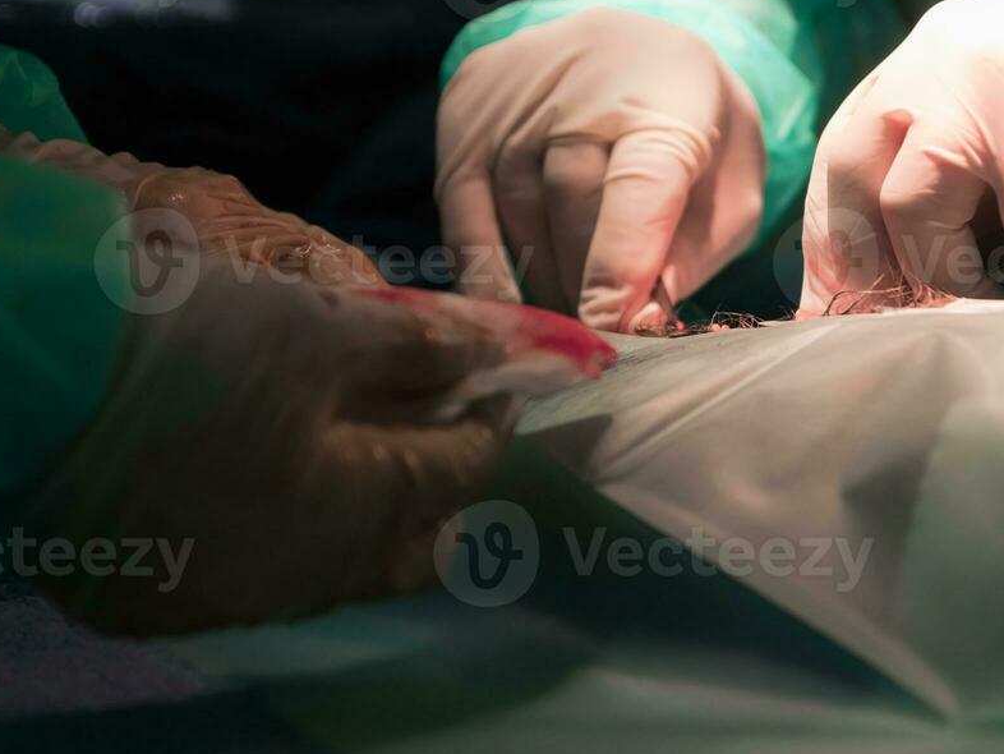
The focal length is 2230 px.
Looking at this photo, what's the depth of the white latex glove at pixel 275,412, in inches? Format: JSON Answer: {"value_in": 26.6}
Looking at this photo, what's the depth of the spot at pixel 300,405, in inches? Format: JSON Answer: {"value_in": 26.7}
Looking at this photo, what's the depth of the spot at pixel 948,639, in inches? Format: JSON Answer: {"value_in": 26.3}
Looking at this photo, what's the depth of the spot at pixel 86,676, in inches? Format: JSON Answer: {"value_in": 27.5}
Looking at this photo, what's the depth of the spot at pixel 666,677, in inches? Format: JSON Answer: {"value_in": 27.2}
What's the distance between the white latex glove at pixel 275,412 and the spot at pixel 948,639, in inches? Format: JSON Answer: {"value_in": 8.4}
